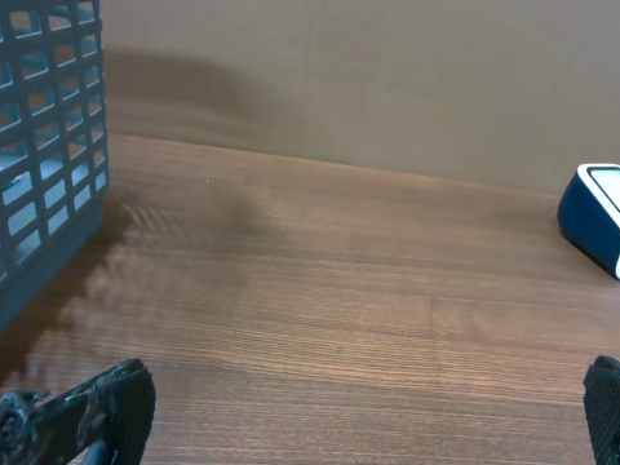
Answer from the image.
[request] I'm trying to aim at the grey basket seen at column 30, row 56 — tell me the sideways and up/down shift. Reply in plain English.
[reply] Jog 0.219 metres to the left and 0.057 metres up.
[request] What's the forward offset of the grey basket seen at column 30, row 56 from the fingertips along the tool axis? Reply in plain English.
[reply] 0.219 metres forward.
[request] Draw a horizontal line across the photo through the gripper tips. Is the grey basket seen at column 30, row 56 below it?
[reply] No.
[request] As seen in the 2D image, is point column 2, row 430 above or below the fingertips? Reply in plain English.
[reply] Point column 2, row 430 appears below the fingertips in the 2D image.
